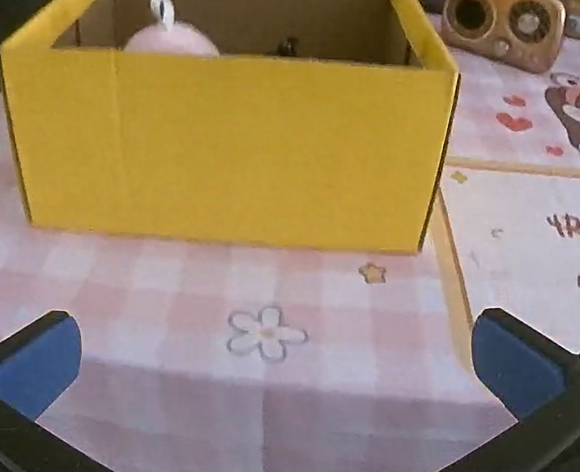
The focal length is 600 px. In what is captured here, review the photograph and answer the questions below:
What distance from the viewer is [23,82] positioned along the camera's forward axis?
28.1cm

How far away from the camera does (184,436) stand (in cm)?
30.0

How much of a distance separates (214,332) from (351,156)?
11.2cm

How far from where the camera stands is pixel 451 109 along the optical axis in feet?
0.951

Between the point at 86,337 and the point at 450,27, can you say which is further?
the point at 450,27

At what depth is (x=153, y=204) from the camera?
32.7 cm

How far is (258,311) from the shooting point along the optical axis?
1.008ft

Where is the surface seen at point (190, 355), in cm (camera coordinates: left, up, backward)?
(4.7, -5.7, -28.2)

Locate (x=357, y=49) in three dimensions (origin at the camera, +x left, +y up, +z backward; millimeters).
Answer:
(-56, 150, -474)

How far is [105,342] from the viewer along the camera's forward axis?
0.925 ft

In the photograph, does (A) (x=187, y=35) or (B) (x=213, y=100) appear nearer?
(B) (x=213, y=100)

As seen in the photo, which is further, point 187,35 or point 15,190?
point 15,190

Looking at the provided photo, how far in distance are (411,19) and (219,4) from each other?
0.166 metres

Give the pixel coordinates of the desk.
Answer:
(196, 340)

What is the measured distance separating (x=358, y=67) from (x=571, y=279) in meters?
0.187

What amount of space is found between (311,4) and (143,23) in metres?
0.138

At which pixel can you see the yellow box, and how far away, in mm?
(228, 137), 299 mm

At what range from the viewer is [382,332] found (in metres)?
0.303

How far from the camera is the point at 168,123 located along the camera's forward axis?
295 millimetres

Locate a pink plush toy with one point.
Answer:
[169,40]
